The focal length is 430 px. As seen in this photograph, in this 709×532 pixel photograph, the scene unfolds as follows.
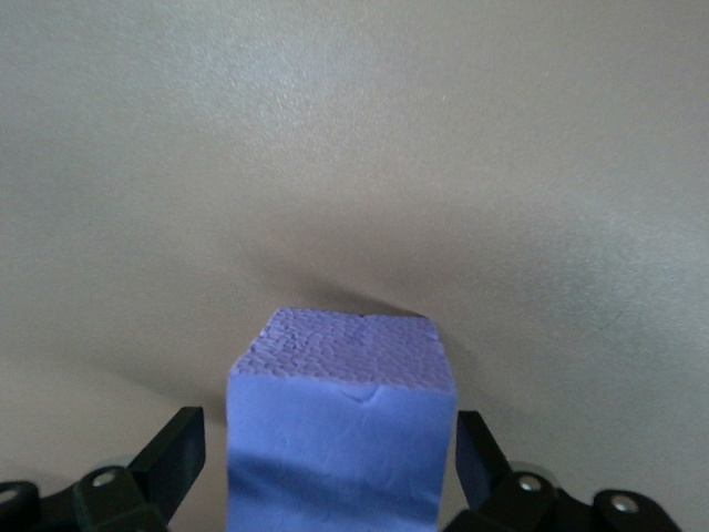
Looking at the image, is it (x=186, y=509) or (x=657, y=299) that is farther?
(x=186, y=509)

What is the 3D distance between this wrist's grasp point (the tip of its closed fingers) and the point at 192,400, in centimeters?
6.1

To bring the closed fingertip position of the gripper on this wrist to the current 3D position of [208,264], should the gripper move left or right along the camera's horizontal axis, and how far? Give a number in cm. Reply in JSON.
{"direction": "left", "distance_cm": 4.7}

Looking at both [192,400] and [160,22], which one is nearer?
[160,22]

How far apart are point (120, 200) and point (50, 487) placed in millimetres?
136

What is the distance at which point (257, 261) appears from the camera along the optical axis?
0.534 ft

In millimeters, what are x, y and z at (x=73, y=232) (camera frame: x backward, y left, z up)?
(-163, 109, 15)

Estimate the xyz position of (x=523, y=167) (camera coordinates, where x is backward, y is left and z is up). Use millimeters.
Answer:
(-151, -58, 36)

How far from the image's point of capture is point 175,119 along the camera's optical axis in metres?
0.152

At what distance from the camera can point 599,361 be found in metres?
0.166

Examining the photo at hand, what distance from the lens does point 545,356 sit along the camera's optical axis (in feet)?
0.546

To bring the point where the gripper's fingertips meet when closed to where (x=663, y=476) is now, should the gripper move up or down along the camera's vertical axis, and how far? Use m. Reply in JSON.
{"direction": "down", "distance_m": 0.023}

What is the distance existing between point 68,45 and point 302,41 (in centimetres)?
8.2

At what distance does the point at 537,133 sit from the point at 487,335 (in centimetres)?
7.6

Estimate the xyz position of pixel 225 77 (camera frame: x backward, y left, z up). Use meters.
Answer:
(-0.148, 0.046, 0.067)

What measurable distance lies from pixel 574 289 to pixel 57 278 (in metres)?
0.200

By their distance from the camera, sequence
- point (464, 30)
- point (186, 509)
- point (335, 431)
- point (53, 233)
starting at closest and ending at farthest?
point (335, 431) → point (464, 30) → point (53, 233) → point (186, 509)

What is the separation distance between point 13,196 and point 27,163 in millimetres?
14

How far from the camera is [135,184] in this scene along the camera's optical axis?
0.518 feet

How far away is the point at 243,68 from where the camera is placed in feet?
0.483

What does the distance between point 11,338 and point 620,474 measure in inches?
10.15

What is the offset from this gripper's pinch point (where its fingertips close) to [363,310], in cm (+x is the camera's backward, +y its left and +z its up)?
(-0.1, -1.3, 4.7)

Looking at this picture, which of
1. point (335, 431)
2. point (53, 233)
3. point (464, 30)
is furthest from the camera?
point (53, 233)

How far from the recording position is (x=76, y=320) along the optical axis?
0.563 feet

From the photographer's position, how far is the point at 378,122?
15.0 cm

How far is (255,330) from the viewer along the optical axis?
0.554 ft

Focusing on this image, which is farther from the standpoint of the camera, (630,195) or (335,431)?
(630,195)
